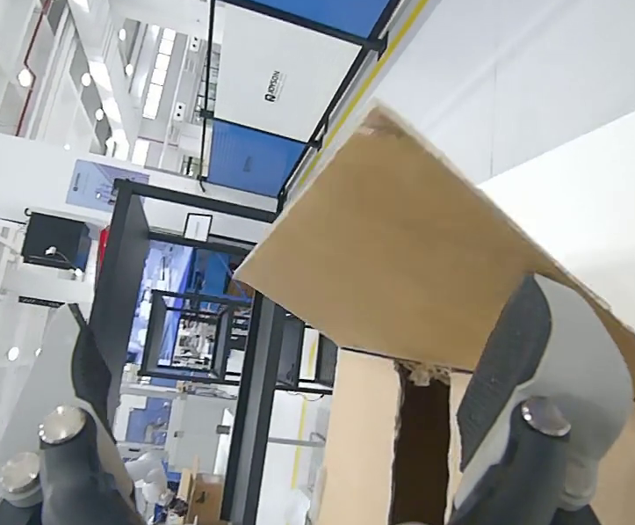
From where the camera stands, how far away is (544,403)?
2.89 inches

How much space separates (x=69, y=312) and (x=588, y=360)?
116 mm

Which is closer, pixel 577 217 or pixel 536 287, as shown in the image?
pixel 536 287

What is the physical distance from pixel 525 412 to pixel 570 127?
1.388 m

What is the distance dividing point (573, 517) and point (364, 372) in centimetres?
25.4

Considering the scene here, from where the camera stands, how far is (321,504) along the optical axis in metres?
0.369

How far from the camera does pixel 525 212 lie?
425 millimetres

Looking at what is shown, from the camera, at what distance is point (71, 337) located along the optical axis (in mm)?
99

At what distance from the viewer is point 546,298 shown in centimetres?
8.7

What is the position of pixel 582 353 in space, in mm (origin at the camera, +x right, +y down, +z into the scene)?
(49, 17, 79)

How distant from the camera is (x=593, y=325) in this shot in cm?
8.3

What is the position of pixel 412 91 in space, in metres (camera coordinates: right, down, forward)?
(0.525, -0.960, 2.389)

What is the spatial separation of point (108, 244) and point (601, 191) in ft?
2.451

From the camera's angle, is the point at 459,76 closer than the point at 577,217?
No

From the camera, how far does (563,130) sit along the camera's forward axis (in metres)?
1.230

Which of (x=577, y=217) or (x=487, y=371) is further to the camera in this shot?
(x=577, y=217)

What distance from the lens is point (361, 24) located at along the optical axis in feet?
9.122

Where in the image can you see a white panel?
(280,77)
